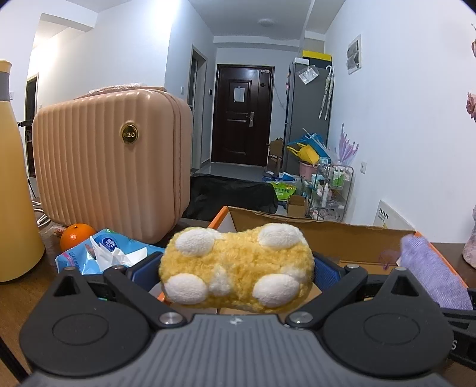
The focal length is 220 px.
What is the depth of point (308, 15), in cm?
214.8
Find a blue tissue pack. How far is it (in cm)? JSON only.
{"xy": [76, 257], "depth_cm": 20.6}
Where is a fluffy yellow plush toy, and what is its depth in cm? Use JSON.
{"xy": [260, 269], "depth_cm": 11.0}
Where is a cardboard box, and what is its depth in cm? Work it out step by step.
Pixel: (298, 207)
Endpoints: (286, 206), (308, 206)
Span in the image = 308 - 286 = 22 px
True span: about 20.3 cm
Distance = focal length * true span / span in the image = 220 * 20.3 / 22 = 203.0 cm
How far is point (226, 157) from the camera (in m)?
4.64
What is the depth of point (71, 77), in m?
2.25
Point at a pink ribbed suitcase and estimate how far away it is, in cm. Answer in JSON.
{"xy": [113, 155], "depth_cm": 26.9}
